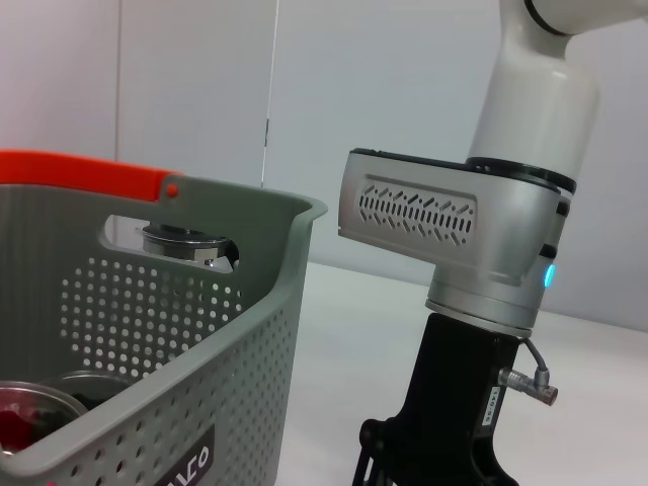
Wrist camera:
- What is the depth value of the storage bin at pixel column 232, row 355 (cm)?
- 27.4 cm
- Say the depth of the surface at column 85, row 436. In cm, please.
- 17.5 cm
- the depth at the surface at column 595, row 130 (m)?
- 0.784 m
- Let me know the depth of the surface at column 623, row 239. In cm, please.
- 80.0 cm
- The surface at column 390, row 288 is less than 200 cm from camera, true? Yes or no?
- yes
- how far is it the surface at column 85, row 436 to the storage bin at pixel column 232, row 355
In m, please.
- 0.103 m
